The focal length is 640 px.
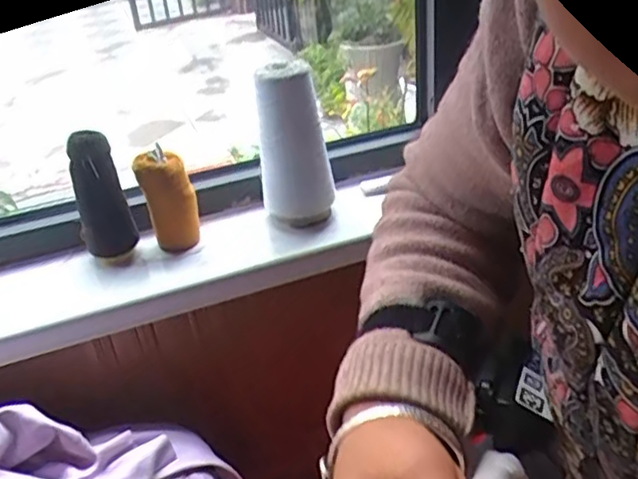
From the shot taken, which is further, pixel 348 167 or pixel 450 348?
pixel 348 167

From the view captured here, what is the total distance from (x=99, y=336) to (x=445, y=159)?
0.47m

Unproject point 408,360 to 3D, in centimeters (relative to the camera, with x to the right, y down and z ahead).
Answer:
(4.4, 6.0, 31.6)

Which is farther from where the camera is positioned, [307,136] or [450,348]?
[307,136]

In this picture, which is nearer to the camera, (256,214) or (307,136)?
(307,136)

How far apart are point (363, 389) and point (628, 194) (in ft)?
0.49

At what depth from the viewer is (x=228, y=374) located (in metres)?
0.84

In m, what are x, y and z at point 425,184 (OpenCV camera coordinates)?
(0.068, -0.035, 0.406)

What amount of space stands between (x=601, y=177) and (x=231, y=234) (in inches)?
23.76

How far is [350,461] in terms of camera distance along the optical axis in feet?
0.89

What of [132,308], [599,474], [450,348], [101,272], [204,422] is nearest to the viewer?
[599,474]

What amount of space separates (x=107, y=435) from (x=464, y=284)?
1.631 ft

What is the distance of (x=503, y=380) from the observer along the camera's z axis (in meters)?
0.34

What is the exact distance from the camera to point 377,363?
315 millimetres

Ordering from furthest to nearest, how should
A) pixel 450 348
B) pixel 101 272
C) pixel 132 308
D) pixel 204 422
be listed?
pixel 204 422 > pixel 101 272 > pixel 132 308 > pixel 450 348

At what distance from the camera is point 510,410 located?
327 mm

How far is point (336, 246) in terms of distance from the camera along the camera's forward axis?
29.99 inches

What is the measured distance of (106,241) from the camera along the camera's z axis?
2.647ft

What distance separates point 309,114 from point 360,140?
15.3 centimetres

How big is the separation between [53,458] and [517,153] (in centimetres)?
50.5

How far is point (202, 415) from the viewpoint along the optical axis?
0.84 m

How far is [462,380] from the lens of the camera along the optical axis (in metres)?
0.33

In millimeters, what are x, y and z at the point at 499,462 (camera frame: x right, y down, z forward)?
(86, 106, 303)
